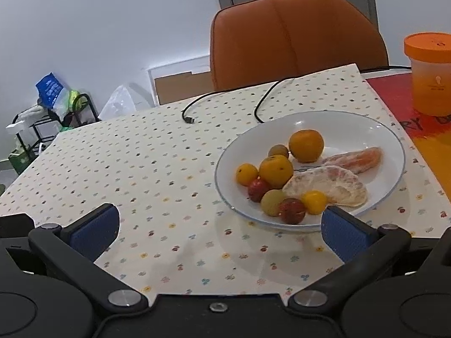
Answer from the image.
[request] Moving the fruits toward the white plate at (375,127): is that a move to the left or to the right in this view?
(a) left
(b) right
[reply] b
[request] width of one of the fruits more than 1.9 centimetres?
(a) No
(b) Yes
[reply] b
